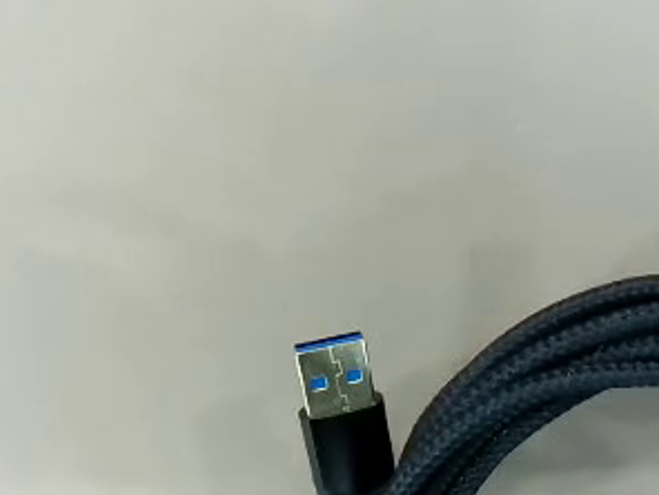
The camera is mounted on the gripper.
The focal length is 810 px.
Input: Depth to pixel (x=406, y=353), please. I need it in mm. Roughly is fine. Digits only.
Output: 163
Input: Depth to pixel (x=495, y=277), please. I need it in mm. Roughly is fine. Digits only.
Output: 159
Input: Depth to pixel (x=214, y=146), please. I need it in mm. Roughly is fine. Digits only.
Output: 160
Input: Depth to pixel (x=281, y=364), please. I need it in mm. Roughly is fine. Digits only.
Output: 166
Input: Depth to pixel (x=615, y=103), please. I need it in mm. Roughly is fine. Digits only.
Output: 152
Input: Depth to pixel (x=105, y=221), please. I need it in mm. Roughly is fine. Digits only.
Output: 164
